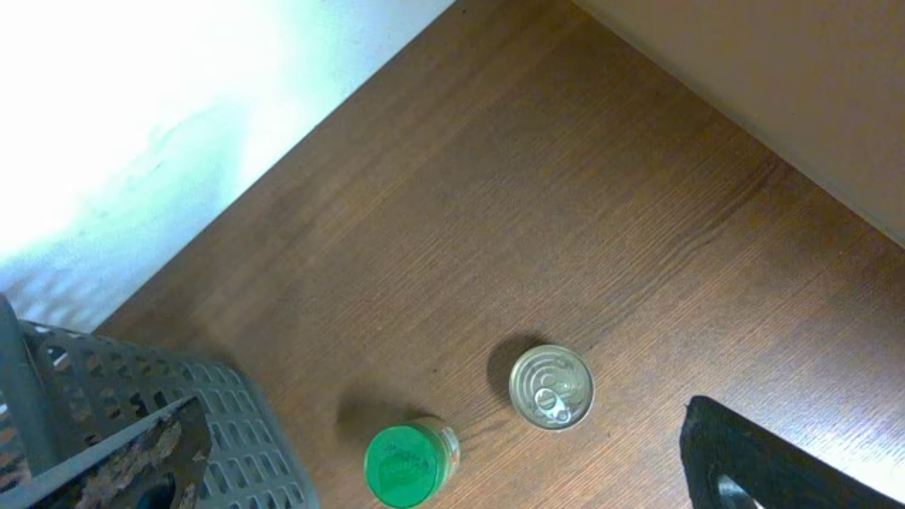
<question>I need to point straight at the green-lidded jar @ (413,454). How much left/right, how much up/down?</question>
<answer>Left: 3.0 centimeters, down: 23.9 centimeters</answer>
<question>how far left-right is the small round metal can @ (552,381) relative to the hand</question>
<answer>Right: 9.3 centimeters</answer>
<question>What depth does the camera see the green-lidded jar @ (413,454) at?</question>
<answer>37.9 centimeters</answer>
